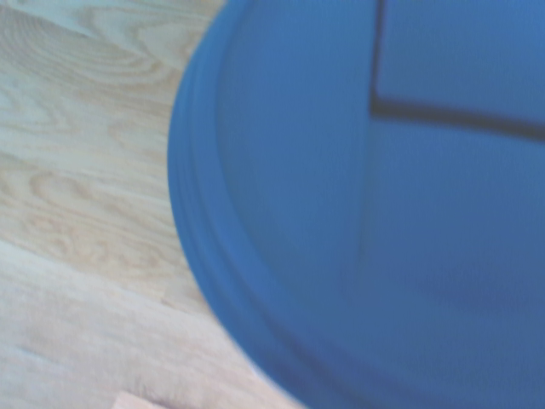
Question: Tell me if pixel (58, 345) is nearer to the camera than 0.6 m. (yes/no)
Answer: Yes

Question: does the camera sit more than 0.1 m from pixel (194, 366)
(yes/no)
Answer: Yes

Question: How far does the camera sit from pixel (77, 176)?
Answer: 0.327 m

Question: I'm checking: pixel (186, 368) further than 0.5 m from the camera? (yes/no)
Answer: No

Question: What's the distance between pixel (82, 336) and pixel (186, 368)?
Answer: 0.061 m

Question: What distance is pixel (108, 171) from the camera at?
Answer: 0.330 m

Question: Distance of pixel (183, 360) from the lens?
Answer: 0.292 m

